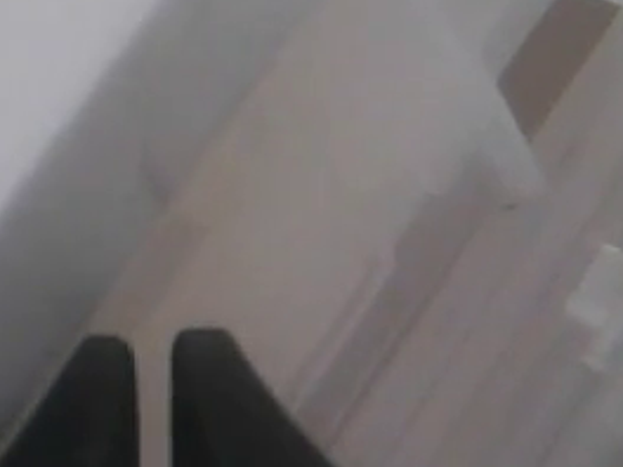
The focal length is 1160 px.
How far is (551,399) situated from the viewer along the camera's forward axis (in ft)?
0.78

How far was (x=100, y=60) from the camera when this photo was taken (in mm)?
106

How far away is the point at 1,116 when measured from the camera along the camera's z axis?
0.346 ft

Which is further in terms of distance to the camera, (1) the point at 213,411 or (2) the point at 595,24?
(2) the point at 595,24

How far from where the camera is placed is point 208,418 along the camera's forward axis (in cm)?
9.6

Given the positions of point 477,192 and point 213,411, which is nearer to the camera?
point 213,411

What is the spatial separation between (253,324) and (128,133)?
0.06m

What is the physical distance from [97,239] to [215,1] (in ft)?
0.09

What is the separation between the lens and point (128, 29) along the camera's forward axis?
107 mm

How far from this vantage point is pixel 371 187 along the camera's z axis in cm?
16.9

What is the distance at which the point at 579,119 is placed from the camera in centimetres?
20.6

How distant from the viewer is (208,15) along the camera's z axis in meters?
0.11

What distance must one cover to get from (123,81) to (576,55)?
111 millimetres

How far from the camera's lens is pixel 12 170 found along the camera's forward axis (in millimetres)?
103

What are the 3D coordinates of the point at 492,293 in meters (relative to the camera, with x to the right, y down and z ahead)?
(0.030, 0.010, 0.207)

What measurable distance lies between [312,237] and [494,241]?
0.05m

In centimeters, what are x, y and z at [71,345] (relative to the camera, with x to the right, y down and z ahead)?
(-2.4, 1.2, 11.8)

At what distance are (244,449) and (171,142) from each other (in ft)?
0.12

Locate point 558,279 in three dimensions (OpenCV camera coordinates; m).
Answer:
(0.044, 0.008, 0.221)

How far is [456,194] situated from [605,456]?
0.11 meters
